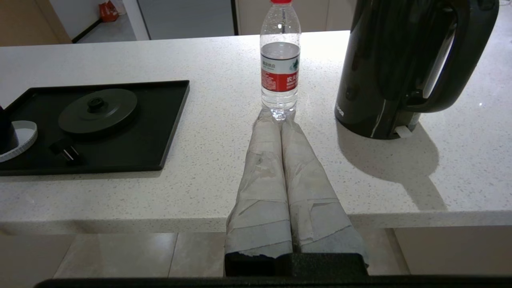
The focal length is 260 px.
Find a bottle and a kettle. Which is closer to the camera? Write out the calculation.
Bottle: pixel (280, 36), depth ≈ 35.9 cm
Kettle: pixel (418, 39), depth ≈ 29.4 cm
Comparison: 29.4 < 35.9
Answer: kettle
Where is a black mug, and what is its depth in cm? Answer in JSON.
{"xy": [8, 134], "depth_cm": 40.6}
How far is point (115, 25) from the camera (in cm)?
333.1
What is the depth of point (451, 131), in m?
0.41
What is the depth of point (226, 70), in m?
0.58
